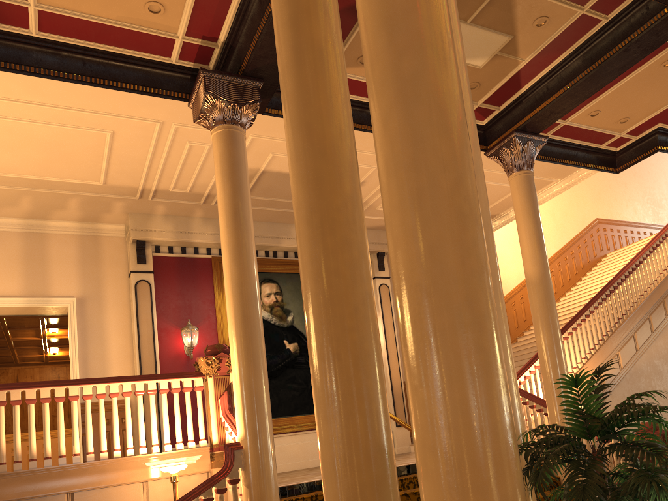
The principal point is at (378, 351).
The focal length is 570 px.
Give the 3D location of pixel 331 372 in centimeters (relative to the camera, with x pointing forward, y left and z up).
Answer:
(256, 21, -9)

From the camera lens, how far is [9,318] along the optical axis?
31.6 ft

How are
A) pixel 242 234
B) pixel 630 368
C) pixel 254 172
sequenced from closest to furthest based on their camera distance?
pixel 242 234 < pixel 254 172 < pixel 630 368

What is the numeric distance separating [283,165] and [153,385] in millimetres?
4249

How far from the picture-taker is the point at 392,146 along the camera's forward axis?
198 cm

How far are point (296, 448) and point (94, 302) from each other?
4449 millimetres

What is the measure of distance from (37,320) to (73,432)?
207 inches

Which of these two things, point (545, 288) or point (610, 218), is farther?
point (610, 218)

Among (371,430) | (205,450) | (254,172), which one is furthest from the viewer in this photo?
(254,172)

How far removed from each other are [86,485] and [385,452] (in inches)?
182

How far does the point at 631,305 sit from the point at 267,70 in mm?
8028

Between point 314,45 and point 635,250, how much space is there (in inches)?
576

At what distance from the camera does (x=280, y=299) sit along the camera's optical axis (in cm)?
1122

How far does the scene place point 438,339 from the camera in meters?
1.85

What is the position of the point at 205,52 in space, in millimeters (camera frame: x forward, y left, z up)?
(6028, 1882, 3178)

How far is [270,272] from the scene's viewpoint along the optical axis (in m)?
11.2

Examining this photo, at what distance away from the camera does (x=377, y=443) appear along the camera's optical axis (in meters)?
2.53

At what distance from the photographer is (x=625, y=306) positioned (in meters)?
10.8

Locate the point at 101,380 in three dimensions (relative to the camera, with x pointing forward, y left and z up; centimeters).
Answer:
(618, 302, -32)

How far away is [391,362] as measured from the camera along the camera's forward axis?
39.7 feet

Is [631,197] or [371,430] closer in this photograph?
[371,430]

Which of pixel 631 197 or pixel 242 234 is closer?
pixel 242 234

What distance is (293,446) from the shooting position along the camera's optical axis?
10.8m
